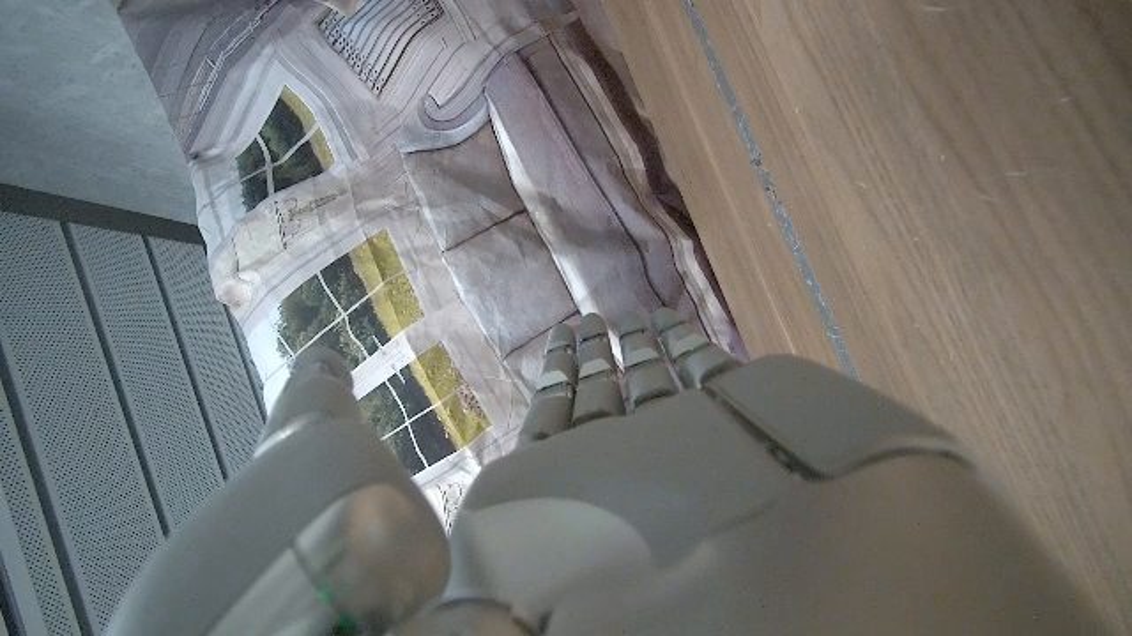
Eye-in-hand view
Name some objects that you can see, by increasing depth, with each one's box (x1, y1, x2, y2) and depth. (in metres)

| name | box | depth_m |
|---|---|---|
| printed fabric backdrop | [120, 0, 745, 525] | 0.643 |
| gray perforated metal panel | [71, 226, 221, 528] | 1.186 |
| gray perforated metal panel | [147, 238, 264, 475] | 1.357 |

